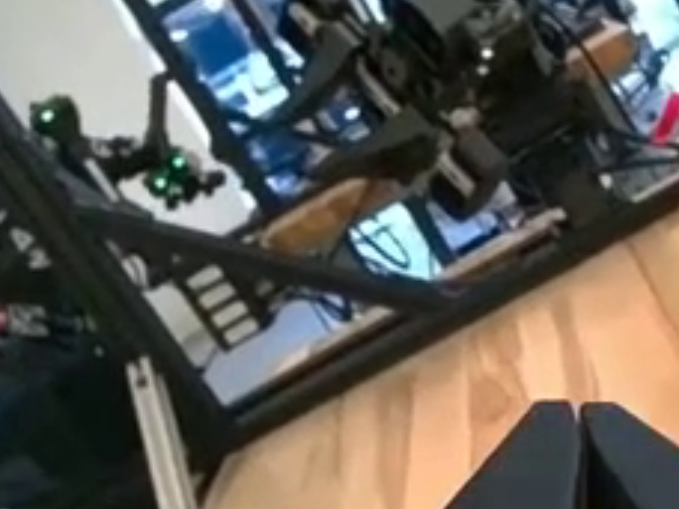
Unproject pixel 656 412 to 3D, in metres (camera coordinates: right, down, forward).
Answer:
(0.162, 0.081, 0.475)

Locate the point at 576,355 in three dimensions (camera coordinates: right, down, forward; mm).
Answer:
(151, 64, 601)

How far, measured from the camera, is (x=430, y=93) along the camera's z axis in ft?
2.076

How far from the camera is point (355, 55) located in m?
0.634

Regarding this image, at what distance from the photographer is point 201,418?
82.5 cm

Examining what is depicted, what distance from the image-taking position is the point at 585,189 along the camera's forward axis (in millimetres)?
746

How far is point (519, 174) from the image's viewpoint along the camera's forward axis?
75.2cm

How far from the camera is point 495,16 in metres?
0.647

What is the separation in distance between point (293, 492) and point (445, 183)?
23.7cm

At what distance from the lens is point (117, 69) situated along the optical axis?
3624 mm

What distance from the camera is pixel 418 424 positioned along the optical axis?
652 millimetres

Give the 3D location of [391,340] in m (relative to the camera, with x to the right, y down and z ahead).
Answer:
(0.045, 0.072, 0.806)

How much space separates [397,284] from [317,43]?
0.240 meters

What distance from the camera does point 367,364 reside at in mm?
803

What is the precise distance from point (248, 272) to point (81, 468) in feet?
0.865
